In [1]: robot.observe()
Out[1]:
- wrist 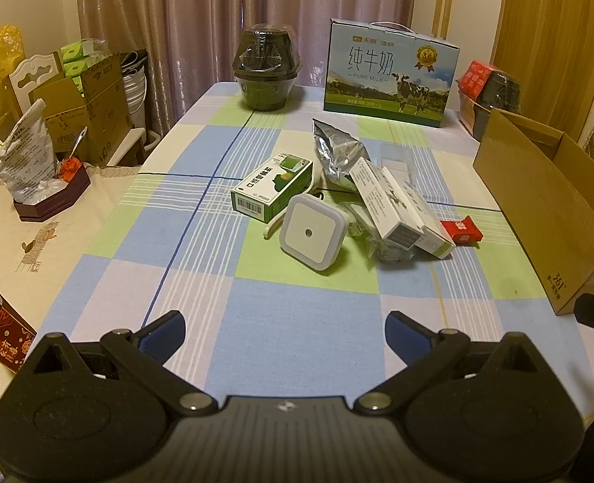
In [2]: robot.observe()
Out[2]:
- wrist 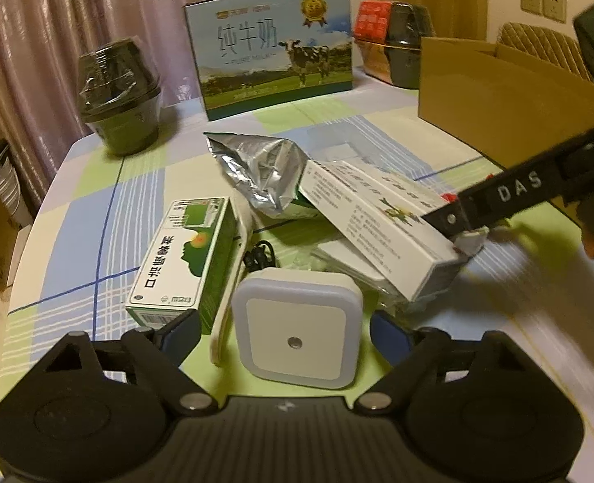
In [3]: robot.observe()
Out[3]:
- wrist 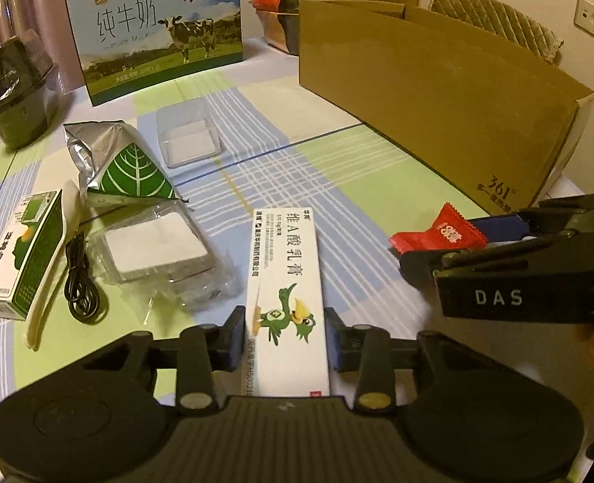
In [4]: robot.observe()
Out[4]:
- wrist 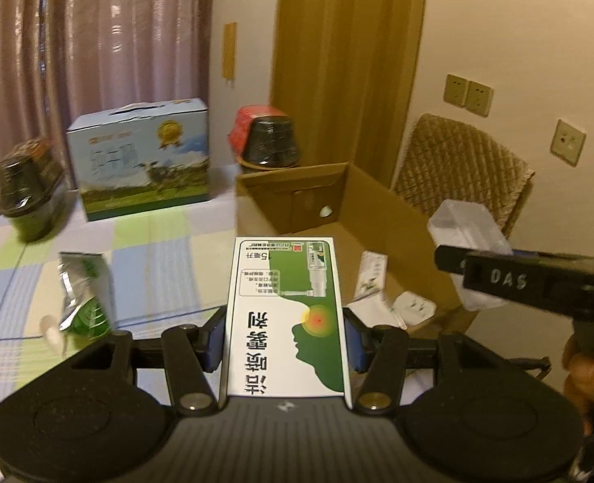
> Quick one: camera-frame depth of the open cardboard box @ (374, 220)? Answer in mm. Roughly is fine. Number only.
508
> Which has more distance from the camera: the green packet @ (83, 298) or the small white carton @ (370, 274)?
small white carton
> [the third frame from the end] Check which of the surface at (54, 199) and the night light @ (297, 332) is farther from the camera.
surface at (54, 199)
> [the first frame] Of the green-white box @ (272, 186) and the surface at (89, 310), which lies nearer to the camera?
surface at (89, 310)
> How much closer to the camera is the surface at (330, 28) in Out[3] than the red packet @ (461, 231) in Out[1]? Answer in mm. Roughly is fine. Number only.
61
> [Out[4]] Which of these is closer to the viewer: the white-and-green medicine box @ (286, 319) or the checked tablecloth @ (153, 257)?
white-and-green medicine box
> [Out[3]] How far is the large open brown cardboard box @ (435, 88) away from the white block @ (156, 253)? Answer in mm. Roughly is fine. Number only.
250
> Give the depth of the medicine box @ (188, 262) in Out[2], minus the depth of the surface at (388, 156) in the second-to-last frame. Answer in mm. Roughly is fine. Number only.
-84
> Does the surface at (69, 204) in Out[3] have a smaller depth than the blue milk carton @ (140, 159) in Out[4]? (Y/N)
Y
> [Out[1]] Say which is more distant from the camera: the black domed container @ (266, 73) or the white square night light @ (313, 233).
black domed container
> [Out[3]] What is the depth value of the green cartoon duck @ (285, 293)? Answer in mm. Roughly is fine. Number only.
148
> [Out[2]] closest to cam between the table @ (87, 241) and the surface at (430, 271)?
surface at (430, 271)
